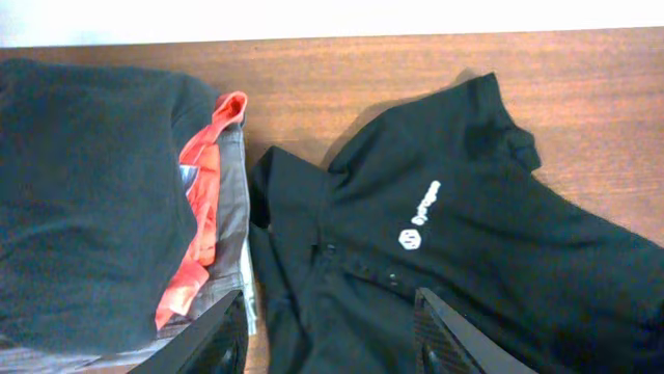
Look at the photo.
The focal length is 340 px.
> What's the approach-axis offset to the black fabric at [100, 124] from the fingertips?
21.9 centimetres from the fingertips.
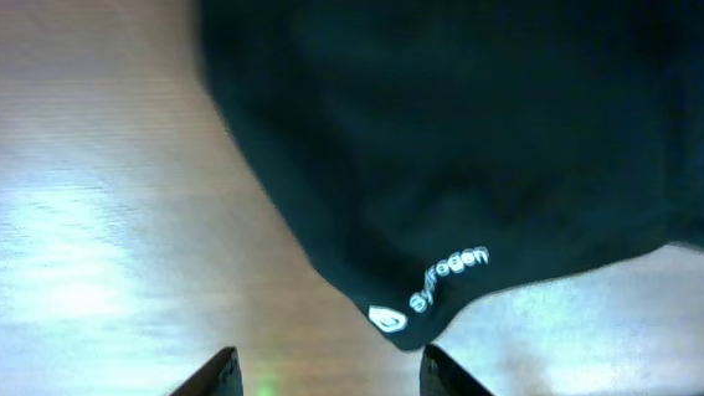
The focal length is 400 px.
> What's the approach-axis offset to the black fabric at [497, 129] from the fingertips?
12.0 centimetres from the fingertips.
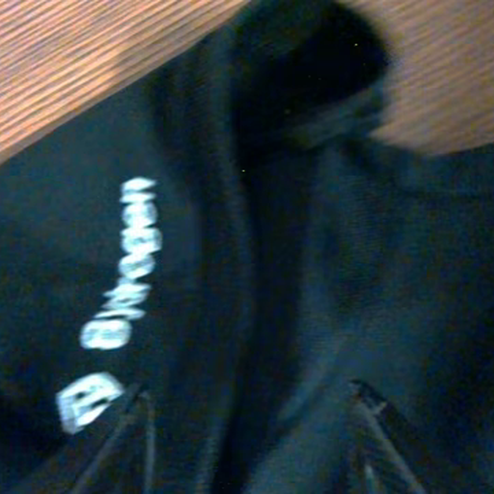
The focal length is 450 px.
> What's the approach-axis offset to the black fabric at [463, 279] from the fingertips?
4.6 centimetres from the fingertips.
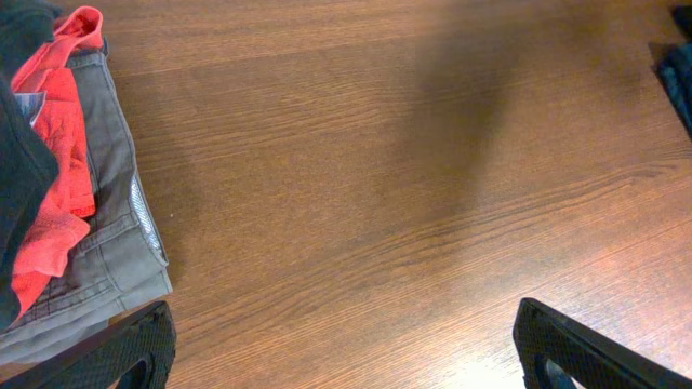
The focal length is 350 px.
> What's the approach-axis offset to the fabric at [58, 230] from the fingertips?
12.8 centimetres from the fingertips.
